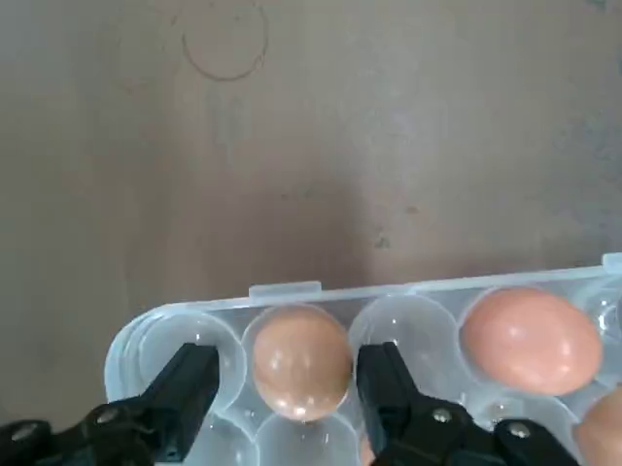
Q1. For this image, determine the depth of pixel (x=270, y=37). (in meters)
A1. 0.180 meters

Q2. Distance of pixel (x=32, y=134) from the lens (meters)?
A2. 0.192 meters

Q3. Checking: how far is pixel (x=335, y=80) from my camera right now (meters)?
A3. 0.180 meters

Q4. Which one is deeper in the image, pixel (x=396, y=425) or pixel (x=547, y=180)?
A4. pixel (x=547, y=180)

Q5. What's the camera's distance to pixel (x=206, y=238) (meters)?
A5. 0.191 meters

